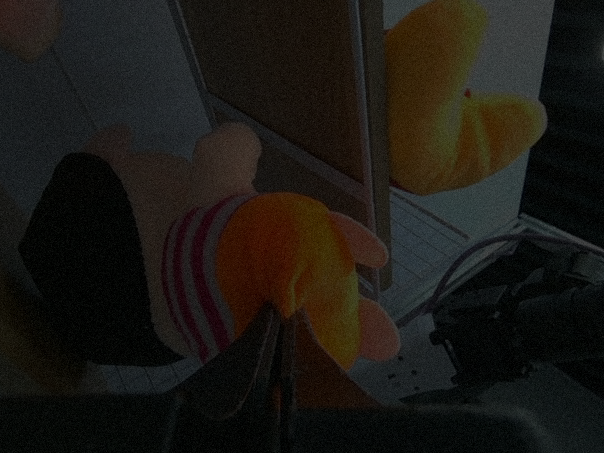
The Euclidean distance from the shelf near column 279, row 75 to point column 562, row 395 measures 3006 millimetres.
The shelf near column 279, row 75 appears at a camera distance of 228 millimetres.
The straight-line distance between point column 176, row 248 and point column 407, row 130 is 107 millimetres.
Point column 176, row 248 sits 158 millimetres from the camera.
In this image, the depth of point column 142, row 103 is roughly 375 millimetres.
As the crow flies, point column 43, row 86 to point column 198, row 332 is 255 millimetres.
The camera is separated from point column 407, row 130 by 185 millimetres.
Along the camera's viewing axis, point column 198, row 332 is 152 millimetres out.
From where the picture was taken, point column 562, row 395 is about 2523 millimetres away.
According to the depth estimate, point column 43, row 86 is 309 millimetres from the camera.
